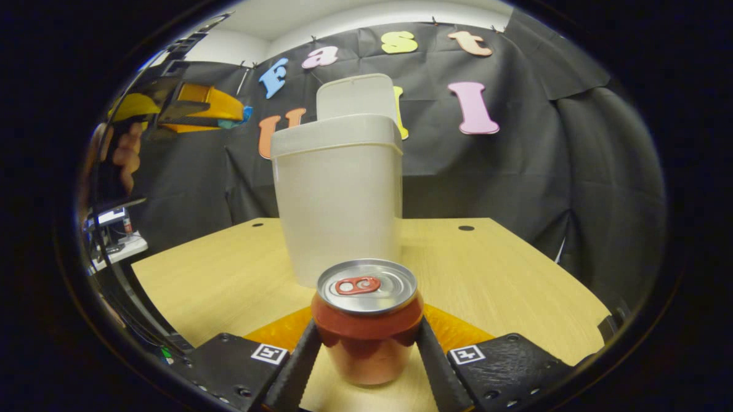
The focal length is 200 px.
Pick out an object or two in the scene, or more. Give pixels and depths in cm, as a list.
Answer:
- pop can [368, 319]: 7.6 cm

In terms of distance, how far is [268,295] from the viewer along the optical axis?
0.28m

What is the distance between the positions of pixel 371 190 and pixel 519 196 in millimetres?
727

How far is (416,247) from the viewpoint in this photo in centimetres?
48.7

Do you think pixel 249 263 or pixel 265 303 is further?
pixel 249 263

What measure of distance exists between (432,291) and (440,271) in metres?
0.08

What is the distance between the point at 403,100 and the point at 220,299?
37.27 inches

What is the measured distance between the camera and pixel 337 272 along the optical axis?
10.6cm

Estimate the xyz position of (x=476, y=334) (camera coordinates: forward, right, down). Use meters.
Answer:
(0.071, 0.059, 0.078)

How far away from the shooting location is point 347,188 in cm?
26.2

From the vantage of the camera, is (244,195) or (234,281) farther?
(244,195)

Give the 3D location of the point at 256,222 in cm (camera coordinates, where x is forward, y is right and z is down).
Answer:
(91.4, -58.1, 8.6)

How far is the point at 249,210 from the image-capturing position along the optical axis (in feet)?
3.38

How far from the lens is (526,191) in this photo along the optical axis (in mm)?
613

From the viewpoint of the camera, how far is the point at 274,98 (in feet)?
2.96

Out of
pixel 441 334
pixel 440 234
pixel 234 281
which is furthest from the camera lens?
pixel 440 234

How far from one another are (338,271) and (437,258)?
0.36 m

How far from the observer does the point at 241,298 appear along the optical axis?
0.835ft
